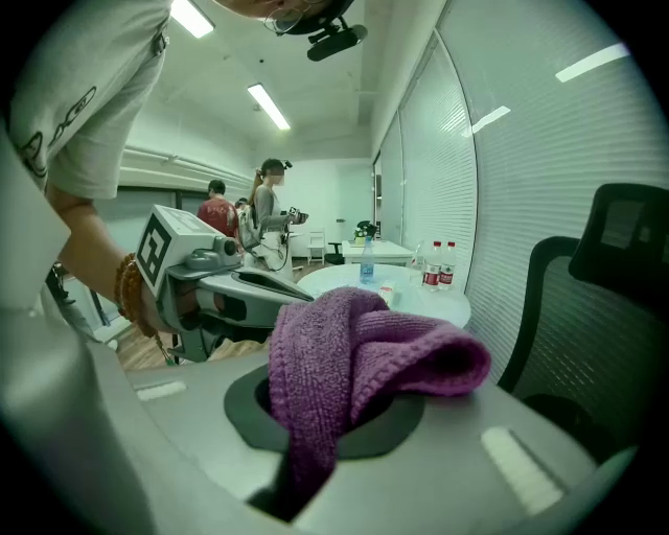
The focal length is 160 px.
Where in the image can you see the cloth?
(355, 351)

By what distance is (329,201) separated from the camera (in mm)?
3286

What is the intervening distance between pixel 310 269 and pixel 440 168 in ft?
8.93

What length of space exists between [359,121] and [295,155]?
5.283ft

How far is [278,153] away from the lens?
3.13 meters

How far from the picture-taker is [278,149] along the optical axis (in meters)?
3.11

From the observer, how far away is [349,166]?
9.970 feet

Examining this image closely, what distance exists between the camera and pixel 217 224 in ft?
4.33

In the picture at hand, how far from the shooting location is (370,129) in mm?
2687

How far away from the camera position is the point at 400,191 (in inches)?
60.99

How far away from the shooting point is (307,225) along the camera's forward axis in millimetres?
3493

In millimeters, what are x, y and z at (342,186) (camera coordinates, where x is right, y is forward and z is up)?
(210, 3170, 1669)

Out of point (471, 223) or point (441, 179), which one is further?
point (441, 179)

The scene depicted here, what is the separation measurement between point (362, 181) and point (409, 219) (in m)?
2.16

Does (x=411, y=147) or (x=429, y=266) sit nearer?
(x=429, y=266)

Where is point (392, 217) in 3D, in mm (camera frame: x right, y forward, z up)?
(768, 1900, 594)

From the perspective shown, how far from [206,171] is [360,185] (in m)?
2.86

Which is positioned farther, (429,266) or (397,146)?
(397,146)
